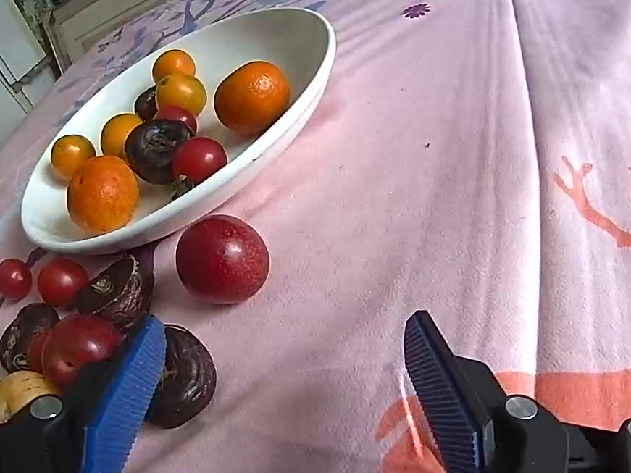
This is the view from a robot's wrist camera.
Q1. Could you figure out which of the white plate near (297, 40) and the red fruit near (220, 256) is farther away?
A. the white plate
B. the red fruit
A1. A

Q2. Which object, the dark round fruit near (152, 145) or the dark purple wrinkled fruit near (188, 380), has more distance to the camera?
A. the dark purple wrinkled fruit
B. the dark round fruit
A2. B

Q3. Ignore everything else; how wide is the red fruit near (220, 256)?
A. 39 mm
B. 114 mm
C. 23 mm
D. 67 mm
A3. A

